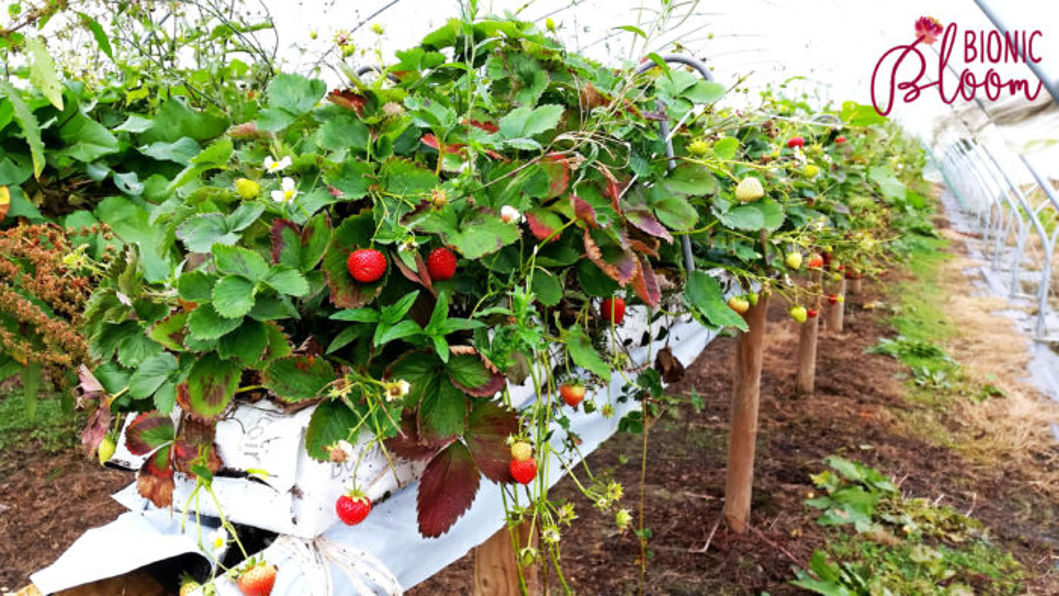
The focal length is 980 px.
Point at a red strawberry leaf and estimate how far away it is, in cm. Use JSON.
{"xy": [447, 489], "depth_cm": 88.6}
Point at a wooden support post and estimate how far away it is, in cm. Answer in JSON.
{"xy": [743, 419], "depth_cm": 265.4}
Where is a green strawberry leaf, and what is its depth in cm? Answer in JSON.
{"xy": [298, 377], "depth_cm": 83.8}
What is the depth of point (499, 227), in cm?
89.9
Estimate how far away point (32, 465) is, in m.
3.105
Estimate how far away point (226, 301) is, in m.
0.773
